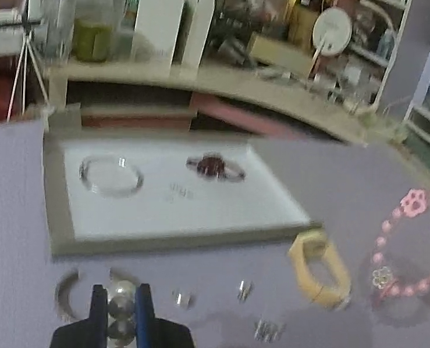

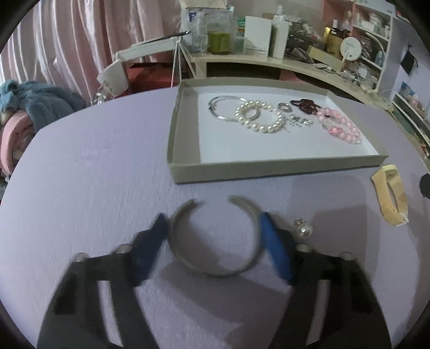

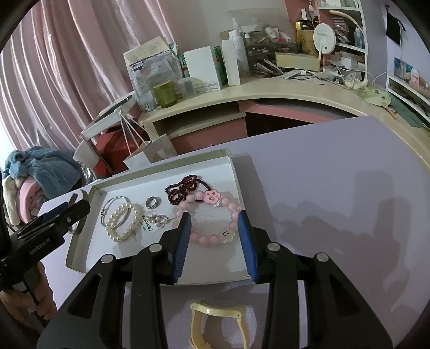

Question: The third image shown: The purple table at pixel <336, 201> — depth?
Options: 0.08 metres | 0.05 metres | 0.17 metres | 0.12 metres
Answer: 0.17 metres

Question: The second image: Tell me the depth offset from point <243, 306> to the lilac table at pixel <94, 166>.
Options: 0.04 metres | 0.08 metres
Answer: 0.08 metres

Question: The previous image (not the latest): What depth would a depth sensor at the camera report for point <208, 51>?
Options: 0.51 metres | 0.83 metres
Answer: 0.51 metres

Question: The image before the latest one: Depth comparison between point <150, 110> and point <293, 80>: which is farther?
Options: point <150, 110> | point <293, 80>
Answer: point <293, 80>

